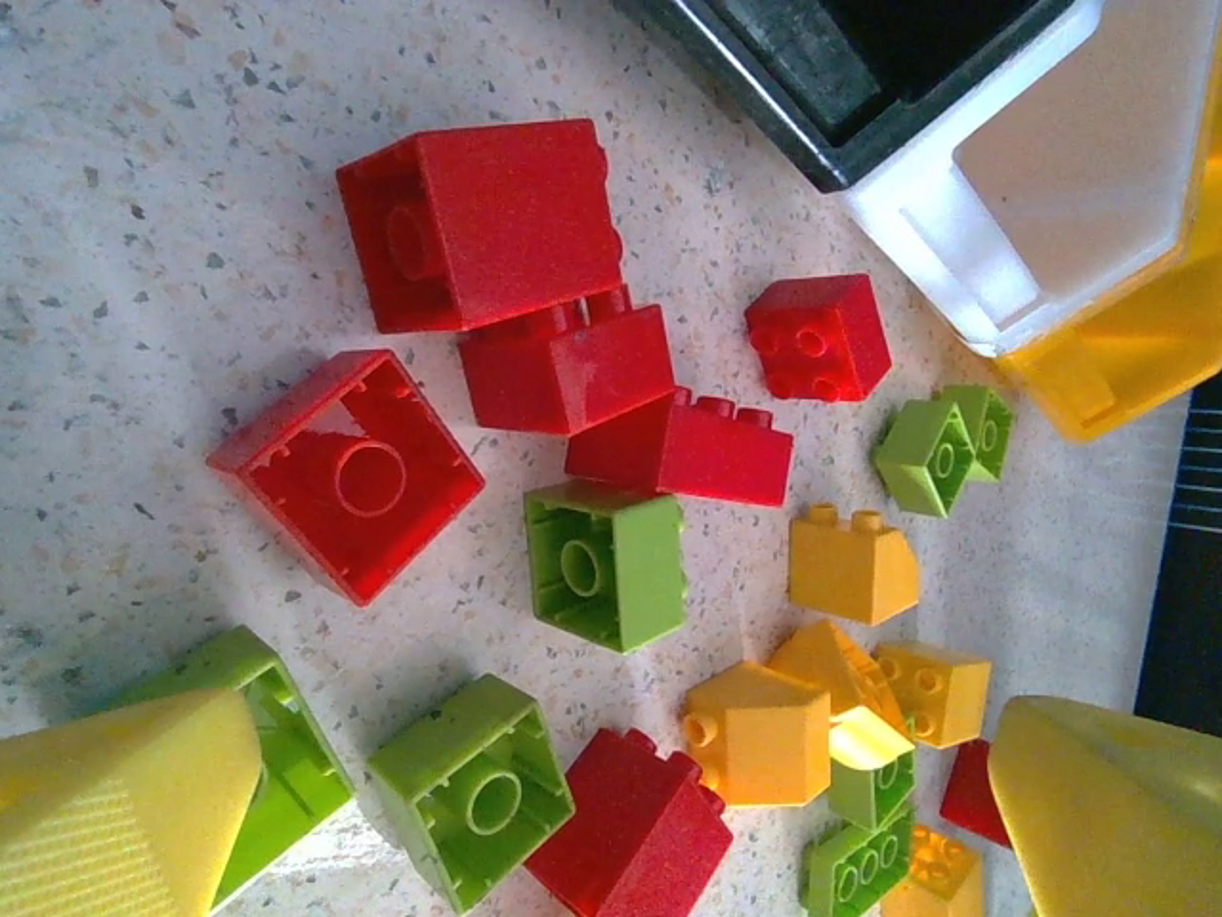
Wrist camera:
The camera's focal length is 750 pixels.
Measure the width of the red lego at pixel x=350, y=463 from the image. Around 1.4 in across.
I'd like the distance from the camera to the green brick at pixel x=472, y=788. Looks like 5.8 in.
